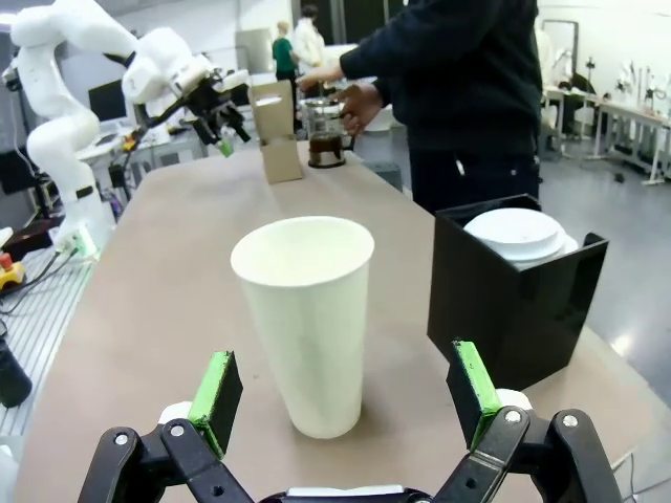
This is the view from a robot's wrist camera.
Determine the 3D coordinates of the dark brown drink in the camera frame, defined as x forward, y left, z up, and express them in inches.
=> (36.8, 0.9, 10.2)
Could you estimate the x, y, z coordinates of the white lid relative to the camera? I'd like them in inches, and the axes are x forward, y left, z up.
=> (10.7, -5.4, 0.8)
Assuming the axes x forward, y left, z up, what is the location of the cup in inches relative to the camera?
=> (8.2, 0.6, -1.2)
